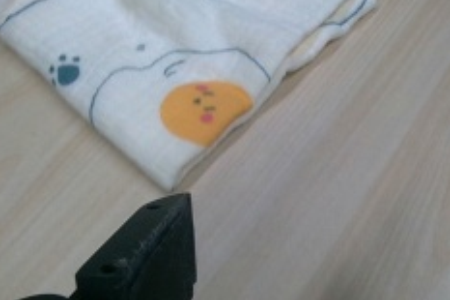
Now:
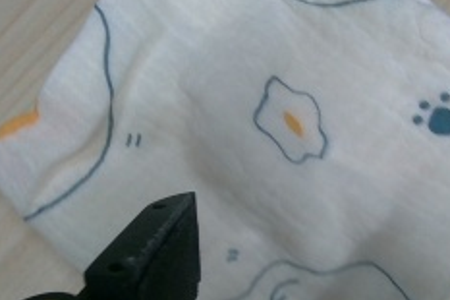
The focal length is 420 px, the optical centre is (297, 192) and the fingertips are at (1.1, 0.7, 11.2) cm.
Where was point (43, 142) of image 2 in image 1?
out of view
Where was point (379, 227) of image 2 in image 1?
[244, 31]
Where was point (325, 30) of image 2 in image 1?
out of view
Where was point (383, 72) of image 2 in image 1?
out of view
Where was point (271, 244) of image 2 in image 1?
[168, 41]
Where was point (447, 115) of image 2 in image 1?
out of view
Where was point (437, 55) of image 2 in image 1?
out of view
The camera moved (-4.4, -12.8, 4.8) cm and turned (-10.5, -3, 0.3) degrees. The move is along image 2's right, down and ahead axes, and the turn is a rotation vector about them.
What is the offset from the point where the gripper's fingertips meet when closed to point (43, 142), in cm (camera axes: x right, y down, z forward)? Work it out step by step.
Match in image 1: out of view, so can't triangulate
Depth ≈ 15.1 cm
Right of the camera = (x − centre x) × depth ÷ focal length = (43 − 297) × 15.1 ÷ 420 = -9.1 cm
Down from the camera = (y − centre y) × depth ÷ focal length = (142 − 192) × 15.1 ÷ 420 = -1.8 cm
From the fingertips = (right, down, depth) − fingertips = (-9.1, -1.8, 15.1) − (1.1, 0.7, 11.2) = (-10.2, -2.5, 3.9) cm
Between the fingers? no
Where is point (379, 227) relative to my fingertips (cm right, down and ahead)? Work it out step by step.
Match in image 1: (244, 31)
Lens distortion: small
With the camera's turn undone = (244, 31) rotated by (10.5, 3, -0.3) degrees = (261, -64)
Parallax in y = -64 − 227 = -291 px
Pixels from centre = -64 − 192 = -256 px
Depth = (focal length × move down − pixels from centre × move ahead) ÷ parallax = (420 × (-12.8) − (-256) × 4.8) ÷ (-291) = (-5376 − (-1228.8)) ÷ (-291) = -4147.2 ÷ (-291) = 14.3 cm
Right of the camera = (x − centre x) × depth ÷ focal length = (379 − 297) × 14.3 ÷ 420 = 2.8 cm
Down from the camera = (y − centre y) × depth ÷ focal length = (227 − 192) × 14.3 ÷ 420 = 1.2 cm
From the fingertips = (right, down, depth) − fingertips = (2.8, 1.2, 14.3) − (1.1, 0.7, 11.2) = (1.7, 0.5, 3.1) cm
Between the fingers? no
